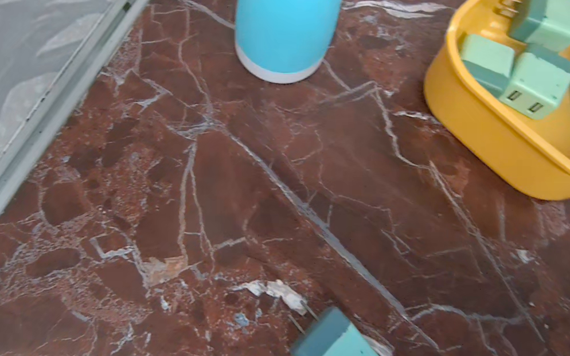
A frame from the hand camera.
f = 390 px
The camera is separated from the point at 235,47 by 13.7 inches.
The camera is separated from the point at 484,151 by 13.0 inches.
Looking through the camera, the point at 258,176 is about 12.3 inches away.
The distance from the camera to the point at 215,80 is 13.2 inches.
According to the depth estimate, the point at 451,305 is 12.0 inches from the camera.
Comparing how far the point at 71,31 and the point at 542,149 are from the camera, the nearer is the point at 542,149.
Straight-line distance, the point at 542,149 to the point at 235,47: 9.5 inches.
